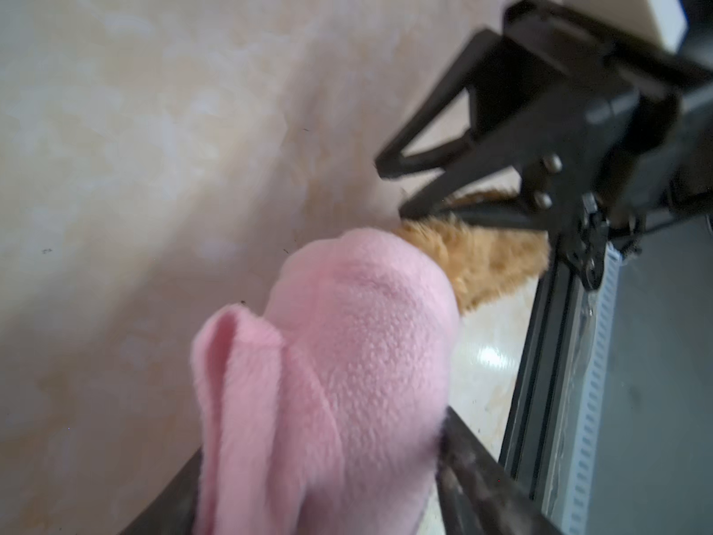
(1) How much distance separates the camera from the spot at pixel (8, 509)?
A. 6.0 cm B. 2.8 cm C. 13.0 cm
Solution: C.
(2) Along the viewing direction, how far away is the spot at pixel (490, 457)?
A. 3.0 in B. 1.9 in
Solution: A.
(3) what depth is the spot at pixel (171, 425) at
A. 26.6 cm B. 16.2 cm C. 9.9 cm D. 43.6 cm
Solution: B.
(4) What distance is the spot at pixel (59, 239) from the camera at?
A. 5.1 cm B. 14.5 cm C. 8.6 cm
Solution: B.
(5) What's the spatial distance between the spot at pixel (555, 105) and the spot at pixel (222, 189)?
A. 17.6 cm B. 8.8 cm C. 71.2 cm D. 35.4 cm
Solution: A.
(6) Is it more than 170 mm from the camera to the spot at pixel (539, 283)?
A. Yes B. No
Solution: A.
